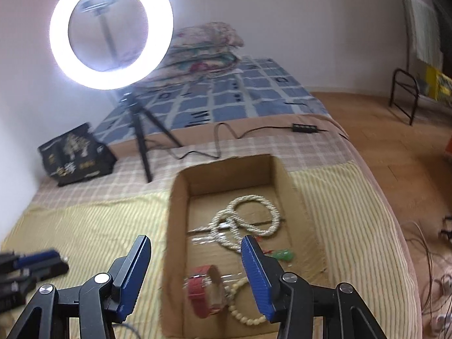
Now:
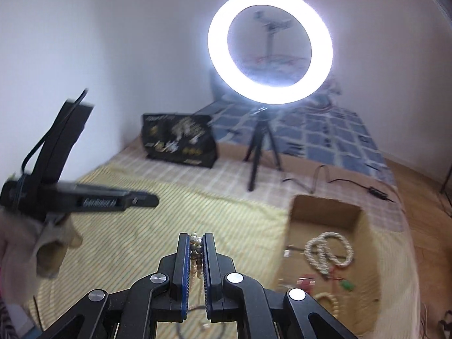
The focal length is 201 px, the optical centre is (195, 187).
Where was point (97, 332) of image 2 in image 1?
on the gripper
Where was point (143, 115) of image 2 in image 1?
[39, 148]
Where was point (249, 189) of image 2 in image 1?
[148, 180]
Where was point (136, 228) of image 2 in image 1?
hidden
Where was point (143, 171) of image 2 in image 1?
[55, 201]
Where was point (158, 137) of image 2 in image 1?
[57, 163]
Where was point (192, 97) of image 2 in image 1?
[95, 106]
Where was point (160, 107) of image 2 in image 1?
[63, 131]
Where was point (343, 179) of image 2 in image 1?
[256, 128]
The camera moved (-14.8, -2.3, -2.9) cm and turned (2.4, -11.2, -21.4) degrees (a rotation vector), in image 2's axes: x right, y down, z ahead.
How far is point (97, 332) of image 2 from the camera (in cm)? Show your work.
In image 1: it moves with the camera, so can't triangulate
Depth by eye ~ 4.8 cm
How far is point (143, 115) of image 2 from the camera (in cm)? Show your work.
In image 1: (39, 148)
Lens distortion: too large to triangulate
Depth by eye ~ 58.9 cm
